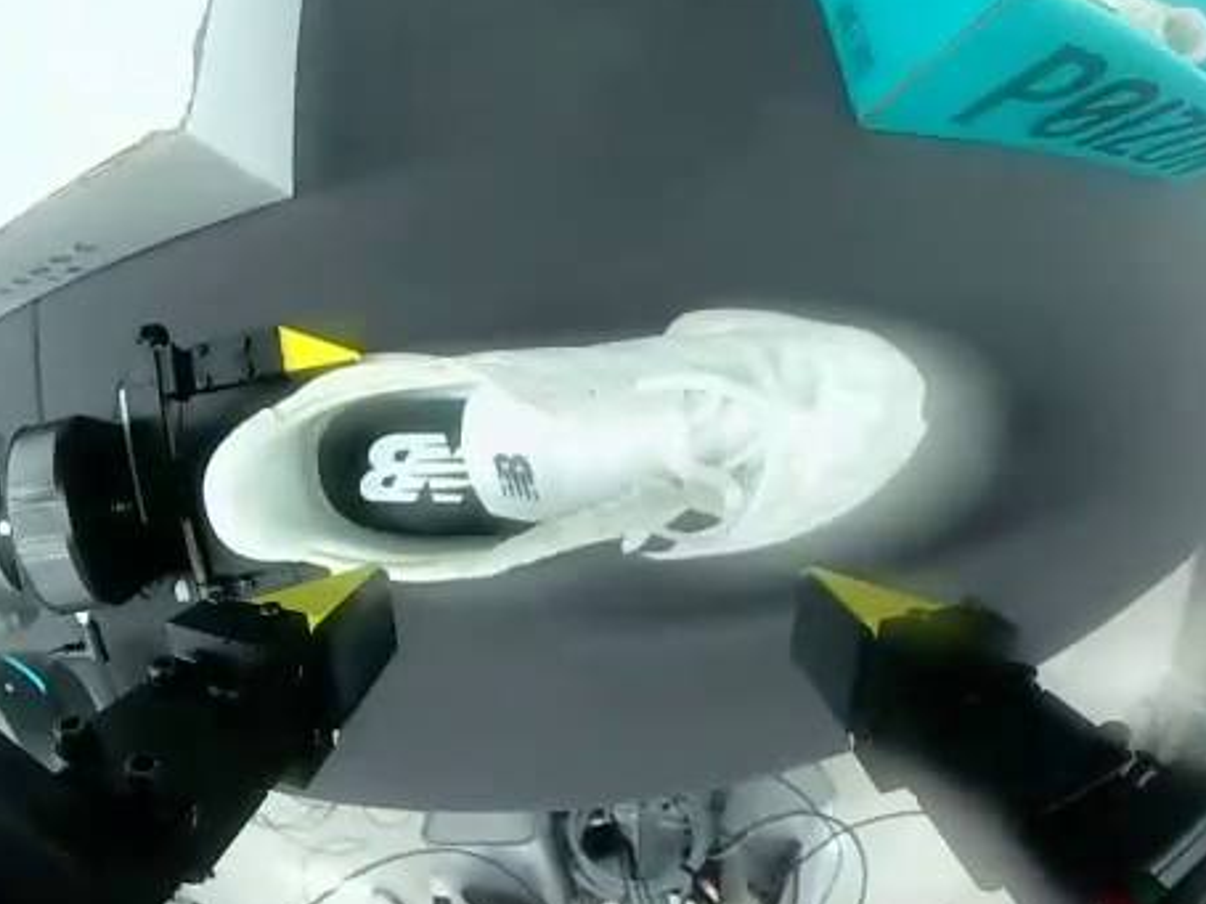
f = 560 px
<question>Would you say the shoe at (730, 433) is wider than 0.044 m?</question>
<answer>Yep.</answer>
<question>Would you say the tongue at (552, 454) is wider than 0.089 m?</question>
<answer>Nope.</answer>
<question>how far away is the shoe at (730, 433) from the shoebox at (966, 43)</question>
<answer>Close to 0.195 m.</answer>
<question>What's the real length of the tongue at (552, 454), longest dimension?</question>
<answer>It measures roughly 0.068 m.</answer>
